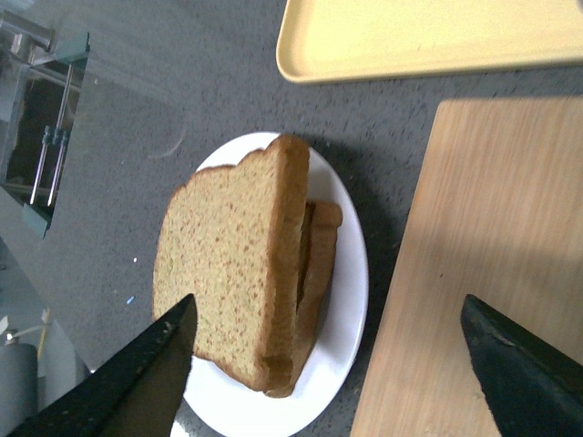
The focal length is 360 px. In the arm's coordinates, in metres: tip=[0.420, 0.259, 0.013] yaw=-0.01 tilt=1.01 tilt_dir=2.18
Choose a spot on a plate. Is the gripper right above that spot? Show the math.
Plate: pixel (238, 411)
Spot straight below the gripper: (438, 307)
Offset right in the image: about -0.129 m
Offset up in the image: about -0.065 m
Image right, in the arm's axes = (cos(yaw), sin(yaw)) = (cos(-0.01), sin(-0.01)) = (1.000, -0.010)
Image up, in the arm's axes = (-sin(yaw), cos(yaw)) = (0.010, 1.000)
Move = offset right * image right + offset up * image up = -0.129 * (1.000, -0.010) + (-0.065) * (0.010, 1.000) = (-0.130, -0.064) m
Target = tip + move = (0.420, 0.259) + (-0.130, -0.064) = (0.290, 0.195) m
Distance to move = sqrt((-0.130)^2 + (-0.064)^2) = 0.145 m
Lined up (within 0.02 m)? 0.145 >= 0.02, so no
